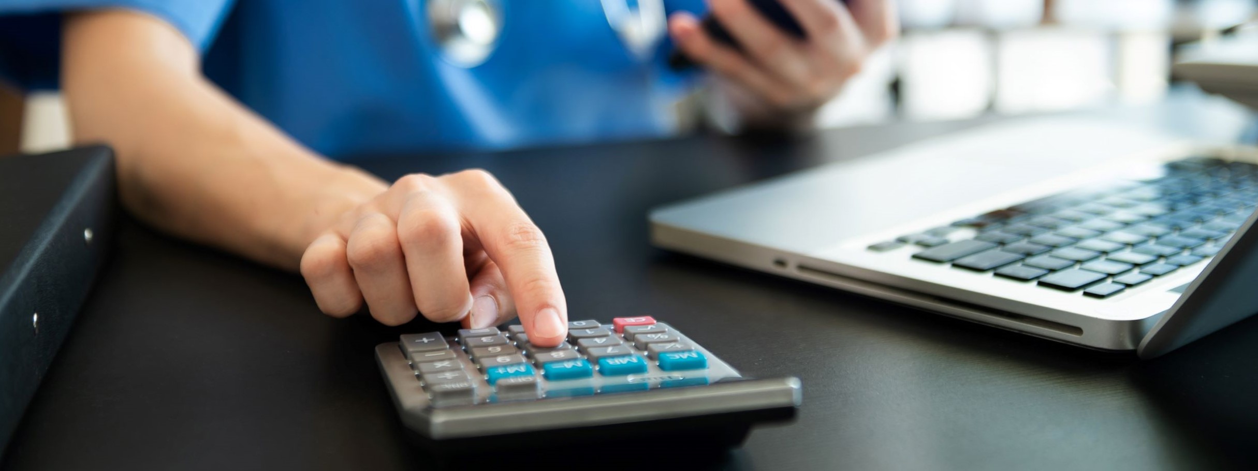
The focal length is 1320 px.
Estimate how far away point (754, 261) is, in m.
0.609
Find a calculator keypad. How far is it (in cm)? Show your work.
Position in the image: (557, 364)
Opposite edges: (411, 367), (736, 371)
Apparent span = sqrt((736 - 411)**2 + (371 - 367)**2) = 325 px
Actual span ~ 11.0 cm
Depth = focal length * actual span / apparent span = 1320 * 11.0 / 325 = 44.7 cm
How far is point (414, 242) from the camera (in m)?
0.501
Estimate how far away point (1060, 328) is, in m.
0.492
